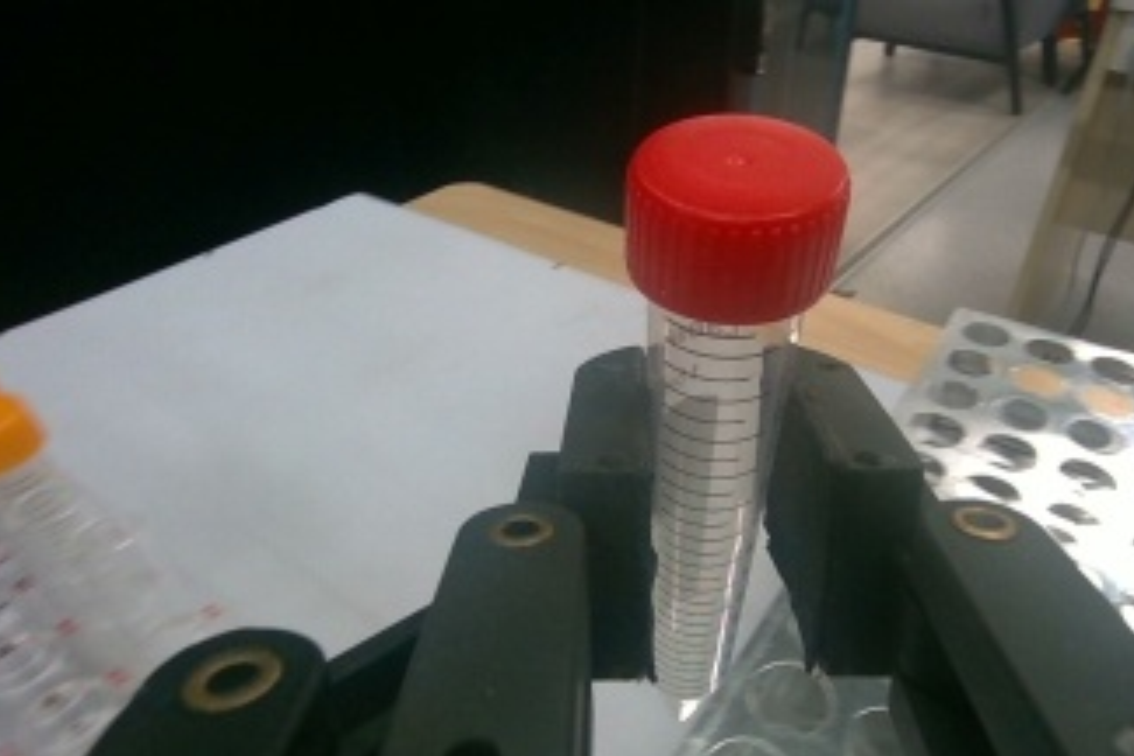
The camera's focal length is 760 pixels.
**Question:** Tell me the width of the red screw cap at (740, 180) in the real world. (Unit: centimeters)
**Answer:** Looks like 1.7 centimeters.

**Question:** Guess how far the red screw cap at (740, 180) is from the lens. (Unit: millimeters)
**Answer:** Around 60 millimeters.

